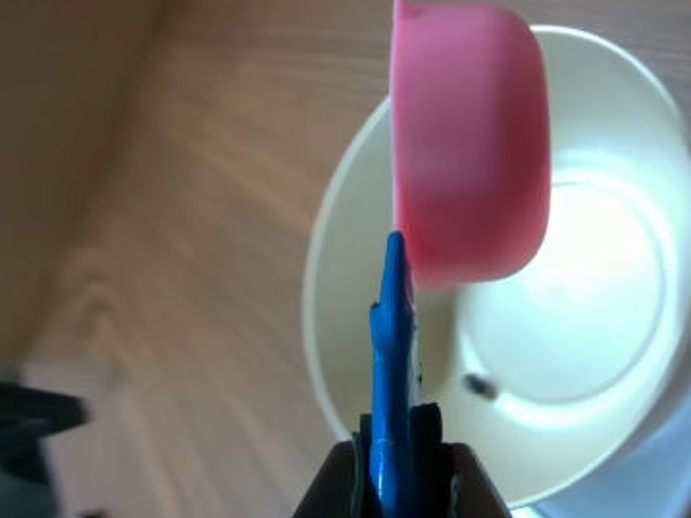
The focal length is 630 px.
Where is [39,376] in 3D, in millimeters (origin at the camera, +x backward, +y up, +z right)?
(-883, -157, -408)

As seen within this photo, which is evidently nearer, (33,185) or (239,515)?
(239,515)

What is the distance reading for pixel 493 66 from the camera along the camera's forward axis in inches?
4.80

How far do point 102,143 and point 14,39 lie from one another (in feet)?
0.534

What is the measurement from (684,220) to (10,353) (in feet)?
3.242

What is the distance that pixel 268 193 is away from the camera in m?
0.527

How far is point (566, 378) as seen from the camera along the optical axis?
9.50 inches

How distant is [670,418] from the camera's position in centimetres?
21.2

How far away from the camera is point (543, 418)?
0.795ft

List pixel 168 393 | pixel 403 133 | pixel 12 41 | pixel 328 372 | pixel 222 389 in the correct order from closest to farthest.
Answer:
pixel 403 133 → pixel 328 372 → pixel 222 389 → pixel 168 393 → pixel 12 41

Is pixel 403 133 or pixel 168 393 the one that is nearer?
pixel 403 133

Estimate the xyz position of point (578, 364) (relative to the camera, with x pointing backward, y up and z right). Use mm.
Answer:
(-239, -42, 92)

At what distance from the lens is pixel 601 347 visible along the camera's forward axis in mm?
233

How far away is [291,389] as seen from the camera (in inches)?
17.44

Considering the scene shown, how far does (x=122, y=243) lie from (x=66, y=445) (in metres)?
0.238

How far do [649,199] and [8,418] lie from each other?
0.267 m

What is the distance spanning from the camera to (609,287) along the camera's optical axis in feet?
0.769

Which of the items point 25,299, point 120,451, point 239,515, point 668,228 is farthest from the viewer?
point 25,299

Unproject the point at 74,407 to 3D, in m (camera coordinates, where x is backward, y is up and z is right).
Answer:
(-0.269, -0.061, -0.110)

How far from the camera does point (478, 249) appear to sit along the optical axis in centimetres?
12.8

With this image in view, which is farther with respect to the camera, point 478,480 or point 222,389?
point 222,389

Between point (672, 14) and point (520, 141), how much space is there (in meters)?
0.217

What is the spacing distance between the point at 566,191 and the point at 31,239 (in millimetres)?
843
